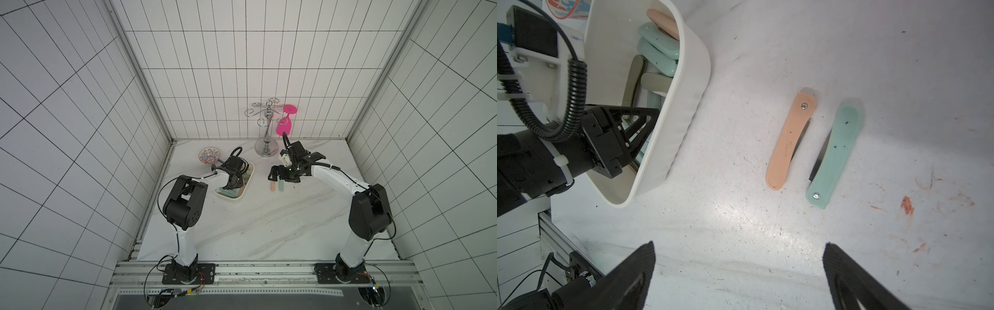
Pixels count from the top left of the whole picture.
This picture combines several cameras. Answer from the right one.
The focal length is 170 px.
**For the tool to point directly at the teal knife at (834, 158), does it move up or down in the camera picture?
A: down
B: up**
B

**Let me know the depth of the teal knife at (834, 158).
A: 16.4 cm
B: 8.3 cm
C: 5.9 cm
D: 11.7 cm**
A

**Left or right: which way must the jaws travel to line up with the teal knife at (834, 158)?
A: right
B: left**
A

